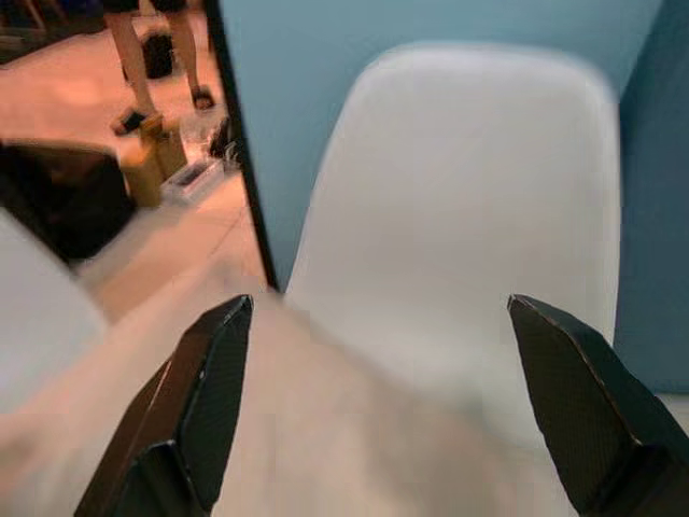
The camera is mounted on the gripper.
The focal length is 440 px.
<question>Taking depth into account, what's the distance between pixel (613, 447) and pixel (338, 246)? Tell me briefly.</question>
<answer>Straight-line distance, pixel (613, 447) to pixel (338, 246): 0.371 m.</answer>
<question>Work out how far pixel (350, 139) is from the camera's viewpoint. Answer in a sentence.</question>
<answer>The depth of pixel (350, 139) is 0.394 m.</answer>
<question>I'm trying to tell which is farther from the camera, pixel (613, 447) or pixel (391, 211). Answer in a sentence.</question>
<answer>In terms of distance to the camera, between pixel (613, 447) and pixel (391, 211) the larger belongs to pixel (391, 211).</answer>
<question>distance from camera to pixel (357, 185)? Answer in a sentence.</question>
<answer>The camera is separated from pixel (357, 185) by 0.407 m.</answer>
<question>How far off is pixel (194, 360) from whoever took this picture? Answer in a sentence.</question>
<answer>The picture puts pixel (194, 360) at a depth of 0.080 m.</answer>
